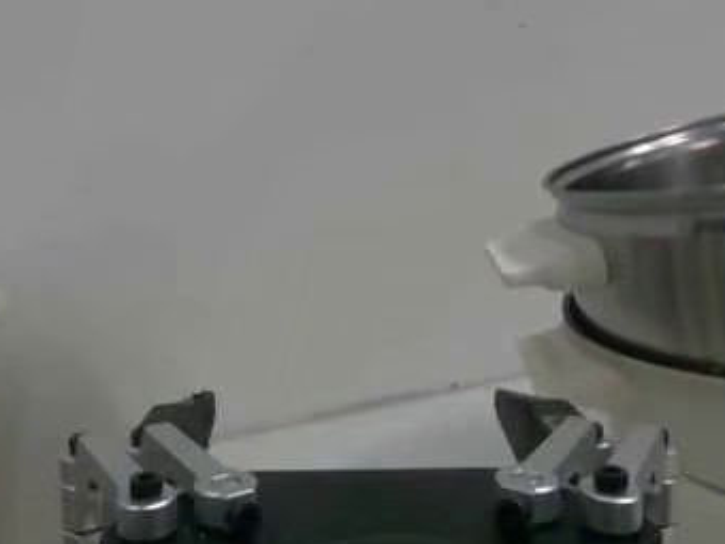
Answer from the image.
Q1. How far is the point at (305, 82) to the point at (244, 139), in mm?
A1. 80 mm

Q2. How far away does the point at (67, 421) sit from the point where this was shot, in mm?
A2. 720 mm

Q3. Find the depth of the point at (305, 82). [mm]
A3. 645 mm

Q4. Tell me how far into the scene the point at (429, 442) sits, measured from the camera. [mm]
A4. 608 mm

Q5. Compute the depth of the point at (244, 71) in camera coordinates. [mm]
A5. 644 mm

